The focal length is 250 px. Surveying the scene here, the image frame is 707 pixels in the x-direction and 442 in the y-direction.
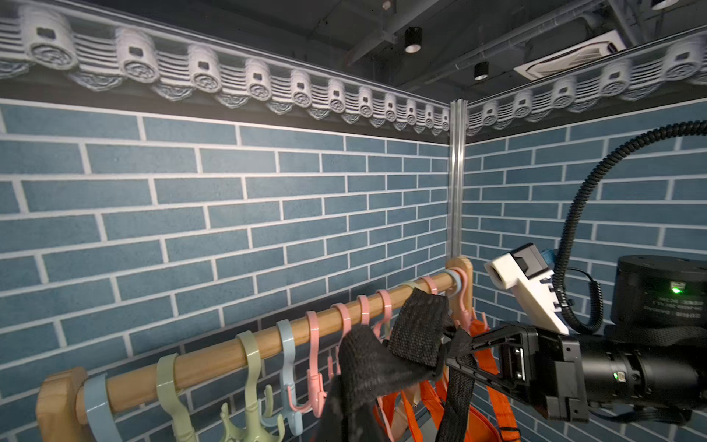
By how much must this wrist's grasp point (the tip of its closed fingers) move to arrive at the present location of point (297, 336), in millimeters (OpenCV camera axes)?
(-57, 59, 197)

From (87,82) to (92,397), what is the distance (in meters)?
0.333

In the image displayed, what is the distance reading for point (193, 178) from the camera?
1.237ft

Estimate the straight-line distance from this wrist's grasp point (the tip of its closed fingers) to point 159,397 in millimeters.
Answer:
224

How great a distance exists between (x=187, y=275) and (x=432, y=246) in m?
0.644

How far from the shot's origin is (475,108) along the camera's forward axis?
0.711 meters

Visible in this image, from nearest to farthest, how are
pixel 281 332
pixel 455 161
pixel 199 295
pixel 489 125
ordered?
pixel 281 332 → pixel 199 295 → pixel 489 125 → pixel 455 161

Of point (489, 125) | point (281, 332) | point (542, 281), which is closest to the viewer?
point (542, 281)

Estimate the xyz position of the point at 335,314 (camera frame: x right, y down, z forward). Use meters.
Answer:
(-0.014, 0.094, 0.321)

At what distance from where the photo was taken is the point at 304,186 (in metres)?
0.485

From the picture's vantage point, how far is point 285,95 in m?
0.437

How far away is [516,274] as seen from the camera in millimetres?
244

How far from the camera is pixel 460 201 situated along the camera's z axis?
0.779 meters

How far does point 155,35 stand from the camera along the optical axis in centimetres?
32.9

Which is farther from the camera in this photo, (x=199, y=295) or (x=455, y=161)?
(x=455, y=161)

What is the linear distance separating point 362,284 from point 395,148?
32.6 centimetres

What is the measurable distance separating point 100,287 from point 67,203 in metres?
0.108

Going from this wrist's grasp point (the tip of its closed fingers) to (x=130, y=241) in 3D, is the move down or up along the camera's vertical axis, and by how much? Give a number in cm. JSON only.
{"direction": "up", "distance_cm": 4.5}

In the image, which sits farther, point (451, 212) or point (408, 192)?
point (451, 212)

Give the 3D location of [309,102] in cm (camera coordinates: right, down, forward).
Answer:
(-6.9, -23.4, 46.4)

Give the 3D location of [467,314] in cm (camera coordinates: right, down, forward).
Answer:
(21.9, 13.1, 44.4)

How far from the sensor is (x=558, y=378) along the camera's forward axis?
0.211 m

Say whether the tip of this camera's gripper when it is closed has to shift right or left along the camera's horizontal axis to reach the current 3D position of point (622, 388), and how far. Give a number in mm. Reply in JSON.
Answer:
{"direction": "right", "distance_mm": 228}

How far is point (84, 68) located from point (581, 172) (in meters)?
0.880

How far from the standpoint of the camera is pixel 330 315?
31.8cm

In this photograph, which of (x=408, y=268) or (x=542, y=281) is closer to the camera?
(x=542, y=281)

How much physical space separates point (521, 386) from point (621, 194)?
52.8 centimetres
